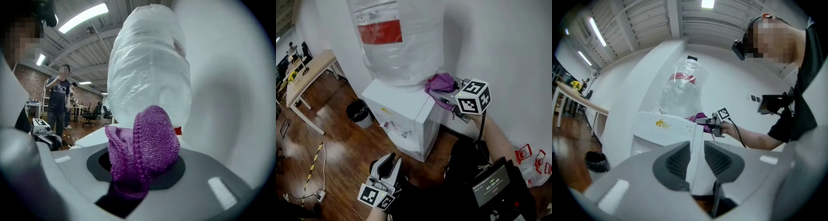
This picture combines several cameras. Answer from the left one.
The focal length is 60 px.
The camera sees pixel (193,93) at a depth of 12 inches.
